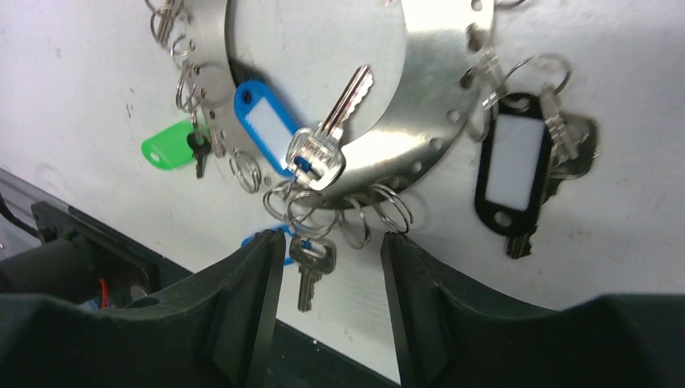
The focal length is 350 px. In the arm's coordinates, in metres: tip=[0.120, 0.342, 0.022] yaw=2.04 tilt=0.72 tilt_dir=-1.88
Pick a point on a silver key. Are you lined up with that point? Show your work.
Silver key: pixel (313, 252)
Going straight down, the gripper lands at: (350, 222)
Gap right in the picture ≈ -0.019 m
Gap up in the picture ≈ -0.020 m
Picture right, in the arm's axes = (cos(yaw), sin(yaw)) = (cos(2.04), sin(2.04)) = (-0.452, 0.892)
Picture up, in the arm's axes = (-sin(yaw), cos(yaw)) = (-0.892, -0.452)
Move = gap right × picture right + gap up × picture up = -0.019 × (-0.452, 0.892) + (-0.020) × (-0.892, -0.452) = (0.026, -0.008) m
Goal = tip + move = (0.120, 0.342) + (0.026, -0.008) = (0.146, 0.334) m
Length of the move = √(0.026² + (-0.008)²) = 0.027 m
Lined up (within 0.02 m)? 0.027 ≥ 0.02, so no
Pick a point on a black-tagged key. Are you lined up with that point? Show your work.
Black-tagged key: pixel (200, 145)
Going straight down, the gripper lands at: (350, 222)
Gap right in the picture ≈ -0.093 m
Gap up in the picture ≈ 0.024 m
Picture right, in the arm's axes = (cos(yaw), sin(yaw)) = (cos(2.04), sin(2.04)) = (-0.452, 0.892)
Picture up, in the arm's axes = (-sin(yaw), cos(yaw)) = (-0.892, -0.452)
Move = gap right × picture right + gap up × picture up = -0.093 × (-0.452, 0.892) + 0.024 × (-0.892, -0.452) = (0.021, -0.094) m
Goal = tip + move = (0.120, 0.342) + (0.021, -0.094) = (0.141, 0.248) m
Length of the move = √(0.021² + (-0.094)²) = 0.096 m
Lined up (within 0.02 m)? 0.096 ≥ 0.02, so no
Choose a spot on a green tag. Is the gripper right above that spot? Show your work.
Green tag: pixel (167, 153)
Going straight down, the gripper lands at: (350, 222)
Gap right in the picture ≈ -0.117 m
Gap up in the picture ≈ 0.018 m
Picture right, in the arm's axes = (cos(yaw), sin(yaw)) = (cos(2.04), sin(2.04)) = (-0.452, 0.892)
Picture up, in the arm's axes = (-sin(yaw), cos(yaw)) = (-0.892, -0.452)
Move = gap right × picture right + gap up × picture up = -0.117 × (-0.452, 0.892) + 0.018 × (-0.892, -0.452) = (0.037, -0.113) m
Goal = tip + move = (0.120, 0.342) + (0.037, -0.113) = (0.157, 0.229) m
Length of the move = √(0.037² + (-0.113)²) = 0.119 m
Lined up (within 0.02 m)? 0.119 ≥ 0.02, so no
